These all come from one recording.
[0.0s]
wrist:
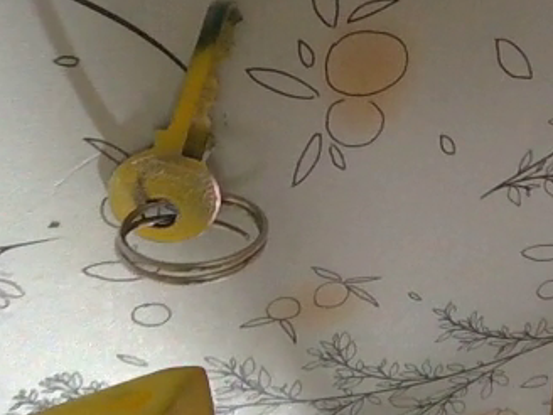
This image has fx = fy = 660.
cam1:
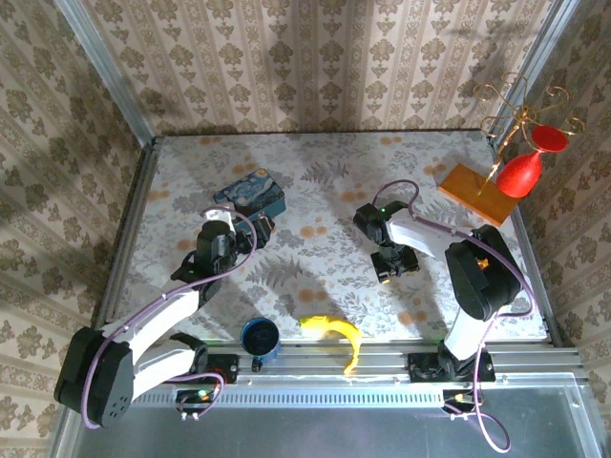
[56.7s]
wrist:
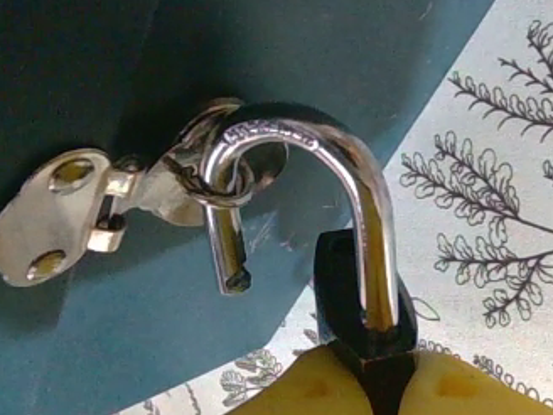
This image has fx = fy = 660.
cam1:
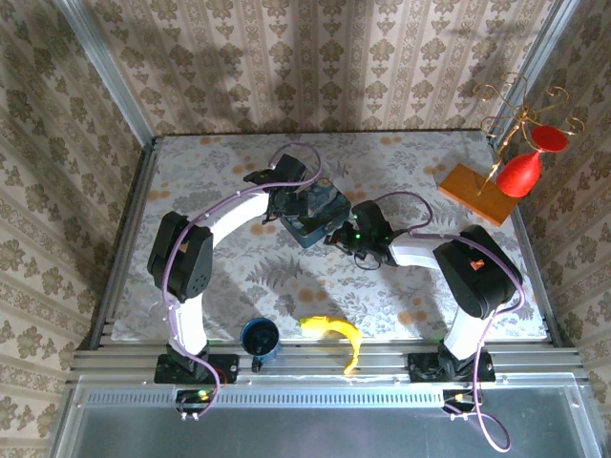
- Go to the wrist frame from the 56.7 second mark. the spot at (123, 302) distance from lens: 105 millimetres
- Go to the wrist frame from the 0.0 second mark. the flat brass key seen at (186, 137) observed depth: 98 millimetres
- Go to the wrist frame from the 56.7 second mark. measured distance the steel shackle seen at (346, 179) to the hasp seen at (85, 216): 29 millimetres
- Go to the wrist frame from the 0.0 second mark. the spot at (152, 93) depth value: 95 millimetres
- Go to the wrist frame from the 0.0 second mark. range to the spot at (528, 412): 159 millimetres
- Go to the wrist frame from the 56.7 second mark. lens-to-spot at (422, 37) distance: 93 millimetres
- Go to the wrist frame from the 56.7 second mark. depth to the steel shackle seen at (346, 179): 78 millimetres
